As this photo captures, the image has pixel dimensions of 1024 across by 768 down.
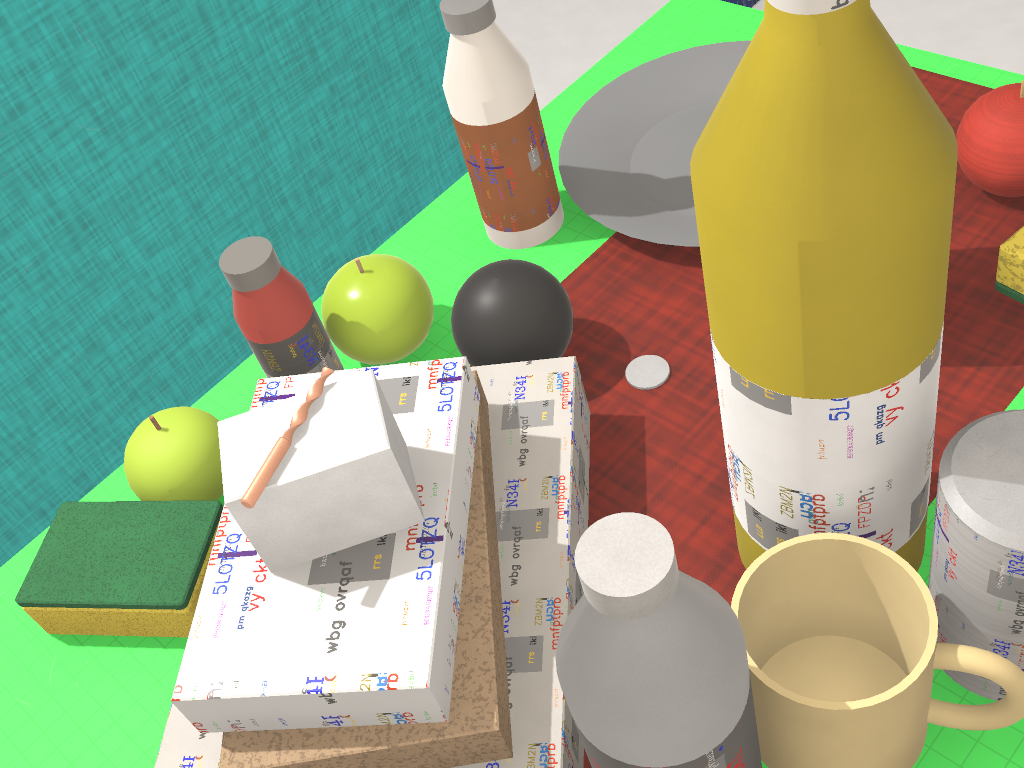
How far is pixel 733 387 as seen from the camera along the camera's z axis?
44.8cm

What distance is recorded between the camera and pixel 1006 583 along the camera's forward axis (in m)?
0.42

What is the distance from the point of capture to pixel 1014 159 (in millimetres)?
647

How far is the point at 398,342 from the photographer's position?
2.207ft

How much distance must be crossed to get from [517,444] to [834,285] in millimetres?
233

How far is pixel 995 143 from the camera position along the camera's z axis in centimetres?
64.9

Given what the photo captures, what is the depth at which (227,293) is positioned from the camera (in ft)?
3.58

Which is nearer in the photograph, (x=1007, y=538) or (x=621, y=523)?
(x=621, y=523)

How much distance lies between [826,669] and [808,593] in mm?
42

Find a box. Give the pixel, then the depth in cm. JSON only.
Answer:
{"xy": [320, 473], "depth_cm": 44.7}

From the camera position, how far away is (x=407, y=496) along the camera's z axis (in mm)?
469

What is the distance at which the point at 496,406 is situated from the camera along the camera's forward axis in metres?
0.60

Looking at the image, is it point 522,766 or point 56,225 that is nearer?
point 522,766

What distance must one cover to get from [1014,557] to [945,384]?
213 millimetres

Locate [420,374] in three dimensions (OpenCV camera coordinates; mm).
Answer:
(-43, -4, 542)

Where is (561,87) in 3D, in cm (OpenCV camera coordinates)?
(10.3, -61.6, 238.6)

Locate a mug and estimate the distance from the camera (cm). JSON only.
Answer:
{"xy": [850, 650], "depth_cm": 51.4}

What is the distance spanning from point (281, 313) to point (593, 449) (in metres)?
0.19
